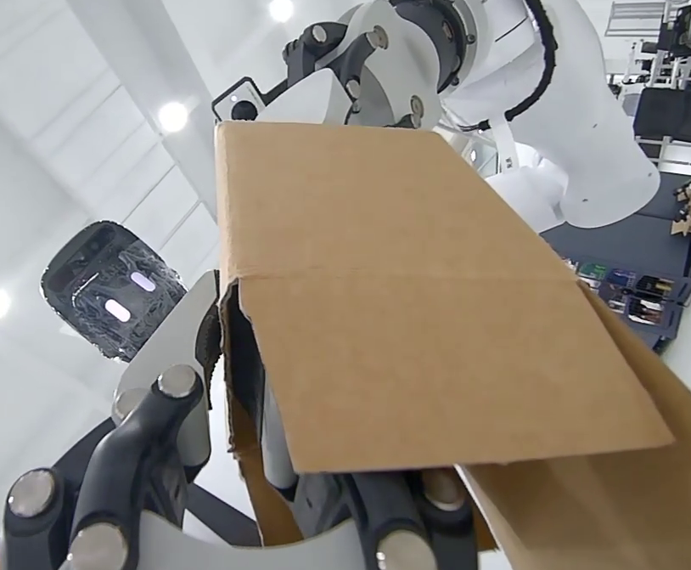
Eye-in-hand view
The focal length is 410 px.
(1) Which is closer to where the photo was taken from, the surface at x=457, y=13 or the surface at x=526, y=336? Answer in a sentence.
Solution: Pretty sure it's the surface at x=526, y=336.
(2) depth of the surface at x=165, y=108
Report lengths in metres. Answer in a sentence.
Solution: The surface at x=165, y=108 sits about 3.61 meters away.
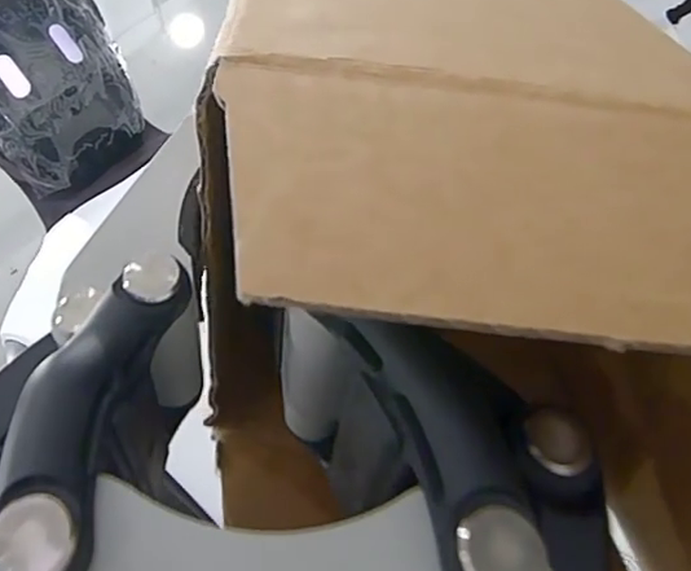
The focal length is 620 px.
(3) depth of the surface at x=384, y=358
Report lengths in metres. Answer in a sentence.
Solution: The surface at x=384, y=358 sits about 0.09 meters away.
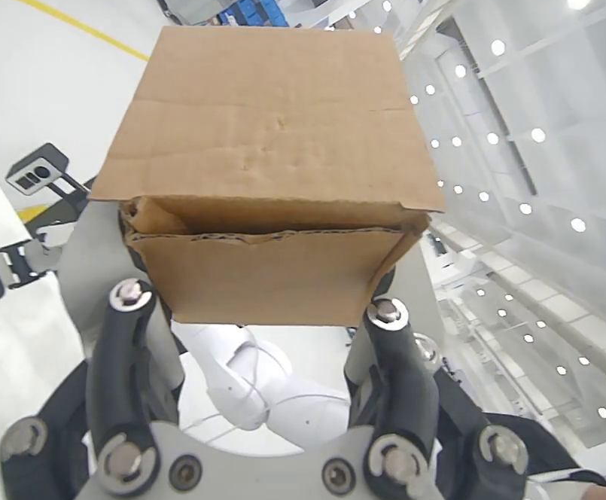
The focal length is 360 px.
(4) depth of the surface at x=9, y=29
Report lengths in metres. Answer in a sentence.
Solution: The surface at x=9, y=29 sits about 1.75 meters away.
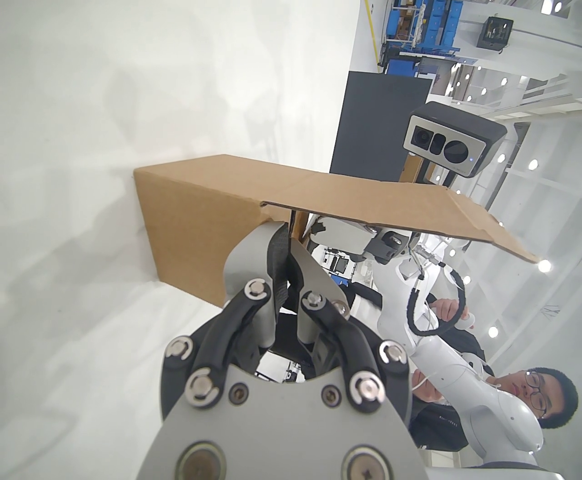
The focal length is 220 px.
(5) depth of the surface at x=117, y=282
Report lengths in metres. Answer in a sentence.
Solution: The surface at x=117, y=282 sits about 0.12 meters away.
